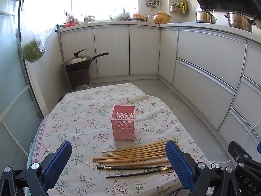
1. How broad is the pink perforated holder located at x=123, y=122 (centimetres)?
About 6.9cm.
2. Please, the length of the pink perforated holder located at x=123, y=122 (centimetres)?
About 12.1cm.
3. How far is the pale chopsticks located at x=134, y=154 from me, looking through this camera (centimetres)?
About 34.2cm.
